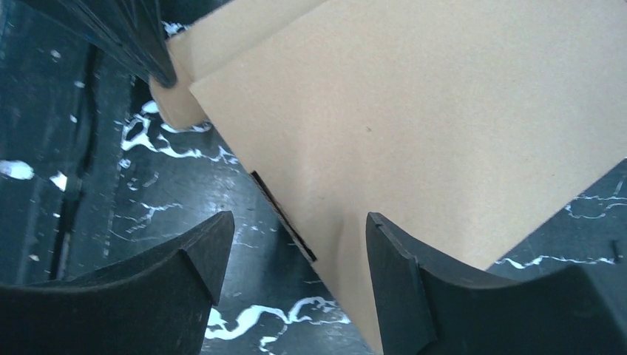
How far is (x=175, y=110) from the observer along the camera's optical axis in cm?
21.3

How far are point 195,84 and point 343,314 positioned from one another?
18.2cm

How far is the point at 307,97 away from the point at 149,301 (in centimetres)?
14.0

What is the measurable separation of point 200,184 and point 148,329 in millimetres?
173

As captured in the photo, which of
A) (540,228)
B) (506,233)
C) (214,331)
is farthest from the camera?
(540,228)

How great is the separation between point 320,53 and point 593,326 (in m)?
0.180

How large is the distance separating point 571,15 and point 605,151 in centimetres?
8.6

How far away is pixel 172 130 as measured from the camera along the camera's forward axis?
23.9 centimetres

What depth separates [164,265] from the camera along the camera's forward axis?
0.084 m

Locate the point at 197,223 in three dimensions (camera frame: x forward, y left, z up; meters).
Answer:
(0.233, 0.085, -0.031)

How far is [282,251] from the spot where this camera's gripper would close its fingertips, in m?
0.093

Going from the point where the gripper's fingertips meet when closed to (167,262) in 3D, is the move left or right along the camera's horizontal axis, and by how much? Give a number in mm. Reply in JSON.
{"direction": "left", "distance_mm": 32}

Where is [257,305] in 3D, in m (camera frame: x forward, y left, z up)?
(0.229, 0.040, -0.090)

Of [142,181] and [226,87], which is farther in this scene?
[142,181]

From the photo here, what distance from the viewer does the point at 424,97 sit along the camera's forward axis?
192 millimetres

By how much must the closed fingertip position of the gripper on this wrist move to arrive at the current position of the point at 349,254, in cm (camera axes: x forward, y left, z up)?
(2.5, -2.7, -2.2)

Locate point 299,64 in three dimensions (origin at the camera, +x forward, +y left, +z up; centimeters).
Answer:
(18.6, 0.9, 6.7)

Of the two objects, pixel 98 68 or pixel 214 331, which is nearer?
pixel 214 331

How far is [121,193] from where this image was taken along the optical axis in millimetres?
232

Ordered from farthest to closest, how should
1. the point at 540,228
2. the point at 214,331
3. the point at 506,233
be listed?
the point at 540,228 → the point at 214,331 → the point at 506,233

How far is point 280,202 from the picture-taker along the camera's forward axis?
0.176 m

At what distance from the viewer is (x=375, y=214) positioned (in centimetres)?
13.7

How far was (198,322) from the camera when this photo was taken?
0.104 metres

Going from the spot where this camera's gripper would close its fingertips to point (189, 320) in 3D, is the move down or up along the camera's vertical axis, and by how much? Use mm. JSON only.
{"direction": "down", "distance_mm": 24}

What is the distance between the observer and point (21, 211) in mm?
230

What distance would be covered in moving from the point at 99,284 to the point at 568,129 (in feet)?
0.782

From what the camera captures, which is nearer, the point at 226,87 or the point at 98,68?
the point at 226,87
